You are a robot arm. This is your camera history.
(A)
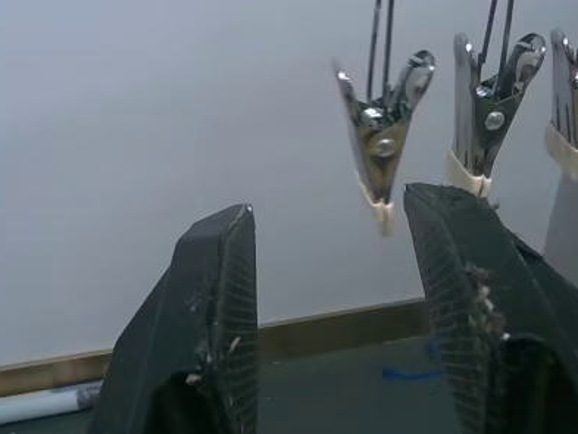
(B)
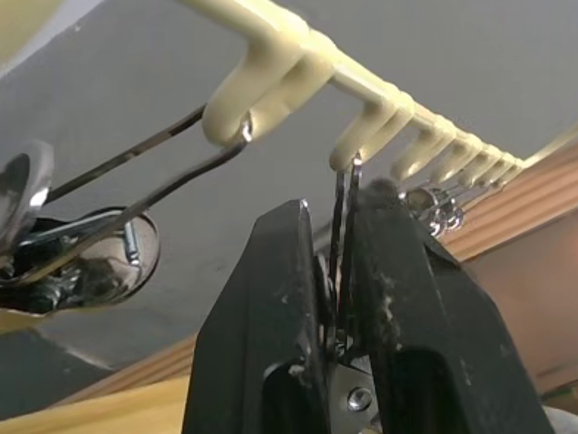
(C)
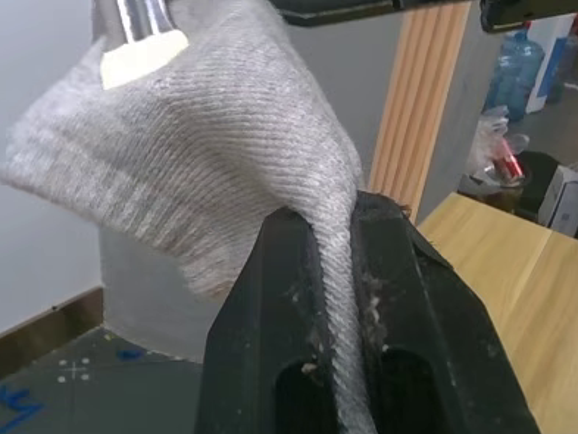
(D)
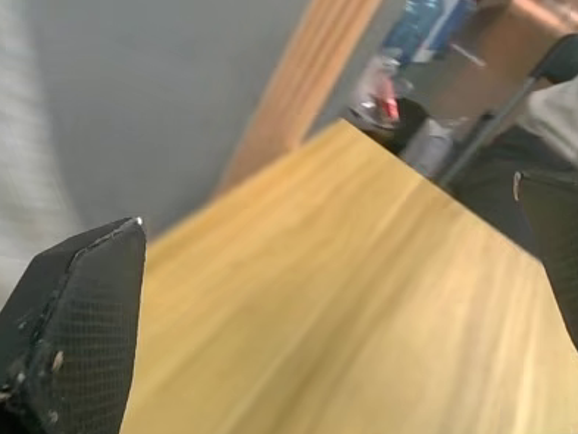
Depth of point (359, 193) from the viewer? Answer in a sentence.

I'd estimate 0.483 m.

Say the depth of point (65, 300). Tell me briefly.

Close to 0.073 m.

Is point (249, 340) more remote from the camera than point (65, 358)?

Yes

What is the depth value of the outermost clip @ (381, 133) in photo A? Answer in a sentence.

The outermost clip @ (381, 133) in photo A sits about 0.252 m away.

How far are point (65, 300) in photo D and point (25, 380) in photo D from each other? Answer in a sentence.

They're about 0.013 m apart.

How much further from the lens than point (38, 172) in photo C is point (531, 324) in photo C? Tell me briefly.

Around 0.306 m, I think.

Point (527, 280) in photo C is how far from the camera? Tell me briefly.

0.463 m, roughly.

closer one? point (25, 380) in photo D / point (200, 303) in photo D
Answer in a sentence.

Pretty sure it's point (25, 380) in photo D.

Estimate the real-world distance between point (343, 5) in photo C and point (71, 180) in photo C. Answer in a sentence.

That's roughly 0.084 m.

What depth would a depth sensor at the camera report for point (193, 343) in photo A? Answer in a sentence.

It's roughly 0.069 m from the lens.

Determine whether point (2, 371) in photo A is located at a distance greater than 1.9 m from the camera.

No

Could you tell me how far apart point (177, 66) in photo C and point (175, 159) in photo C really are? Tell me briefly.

0.016 m

